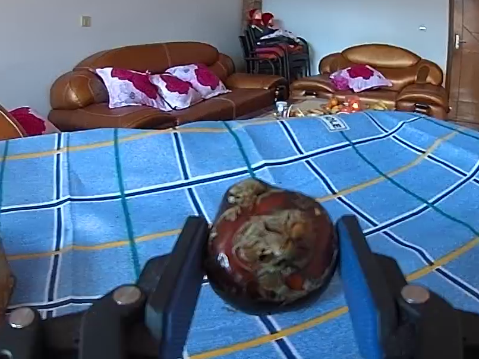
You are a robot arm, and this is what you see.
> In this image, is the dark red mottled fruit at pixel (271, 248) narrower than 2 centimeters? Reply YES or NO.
NO
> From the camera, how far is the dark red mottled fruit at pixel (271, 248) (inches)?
3.9 inches
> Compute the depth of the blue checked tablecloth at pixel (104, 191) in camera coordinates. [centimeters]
38.0 centimeters
